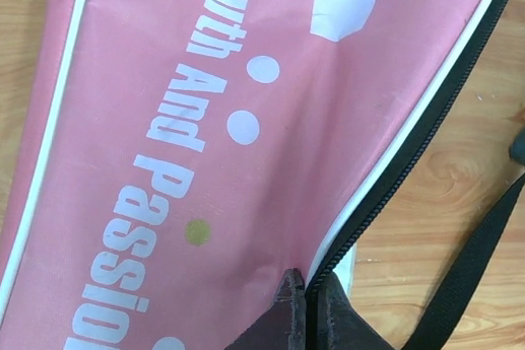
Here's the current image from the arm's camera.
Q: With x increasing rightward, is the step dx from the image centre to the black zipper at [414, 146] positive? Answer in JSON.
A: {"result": "yes"}
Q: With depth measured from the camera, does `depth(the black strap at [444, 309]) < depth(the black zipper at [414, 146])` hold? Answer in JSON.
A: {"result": "no"}
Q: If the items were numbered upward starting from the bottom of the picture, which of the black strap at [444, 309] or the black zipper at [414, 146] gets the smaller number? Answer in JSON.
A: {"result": "the black strap"}
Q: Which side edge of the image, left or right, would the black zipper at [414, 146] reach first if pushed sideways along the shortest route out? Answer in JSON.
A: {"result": "right"}
